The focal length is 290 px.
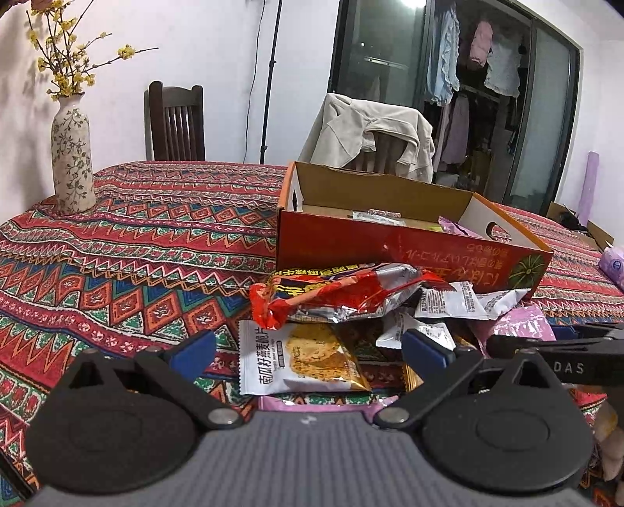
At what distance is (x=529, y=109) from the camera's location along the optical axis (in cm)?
170.5

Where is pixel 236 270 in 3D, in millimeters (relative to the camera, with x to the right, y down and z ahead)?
(-72, 11, 282)

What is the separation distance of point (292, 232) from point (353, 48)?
2.035 meters

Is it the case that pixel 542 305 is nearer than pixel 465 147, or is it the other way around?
pixel 542 305

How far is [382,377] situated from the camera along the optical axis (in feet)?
0.619

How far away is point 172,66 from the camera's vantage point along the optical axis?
2.454 ft

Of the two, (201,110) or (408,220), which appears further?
(201,110)

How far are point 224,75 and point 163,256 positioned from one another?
132.9cm

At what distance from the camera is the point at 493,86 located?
7.224 feet

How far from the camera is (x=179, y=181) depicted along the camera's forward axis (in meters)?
0.522

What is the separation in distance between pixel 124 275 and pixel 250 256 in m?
0.136

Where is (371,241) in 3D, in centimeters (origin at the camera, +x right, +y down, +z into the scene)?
(5.4, -1.6, 25.3)

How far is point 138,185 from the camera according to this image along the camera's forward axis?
49.0 cm

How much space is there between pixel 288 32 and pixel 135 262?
6.037ft

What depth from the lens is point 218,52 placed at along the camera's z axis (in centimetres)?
107.5

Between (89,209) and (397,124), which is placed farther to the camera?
(397,124)

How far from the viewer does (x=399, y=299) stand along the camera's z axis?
19.7 centimetres

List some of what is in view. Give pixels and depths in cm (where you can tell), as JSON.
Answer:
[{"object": "purple pack", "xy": [612, 265]}, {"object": "flowered vase", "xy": [72, 156], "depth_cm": 31.2}, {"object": "red foil bag", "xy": [351, 296], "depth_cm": 19.3}, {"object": "beige jacket", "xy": [371, 136], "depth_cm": 116.0}]
